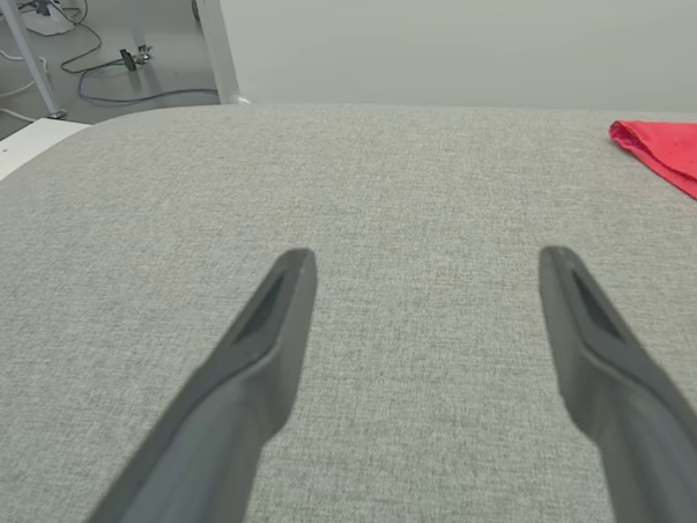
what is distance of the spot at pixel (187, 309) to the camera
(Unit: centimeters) ~25.0 centimeters
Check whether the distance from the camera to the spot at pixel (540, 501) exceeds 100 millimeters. Yes
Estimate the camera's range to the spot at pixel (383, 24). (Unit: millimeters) ~596 millimeters
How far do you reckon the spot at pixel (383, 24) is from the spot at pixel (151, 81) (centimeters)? ~99.7 centimeters
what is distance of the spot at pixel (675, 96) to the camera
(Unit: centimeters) ~55.6 centimeters
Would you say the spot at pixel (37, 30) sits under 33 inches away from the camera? No
